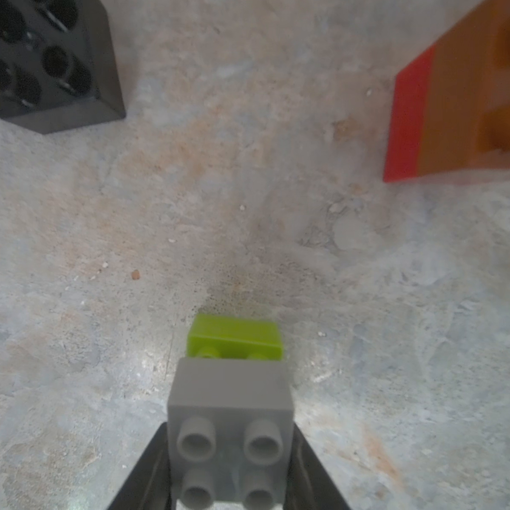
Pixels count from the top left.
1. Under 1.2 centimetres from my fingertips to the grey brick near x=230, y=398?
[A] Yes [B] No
B
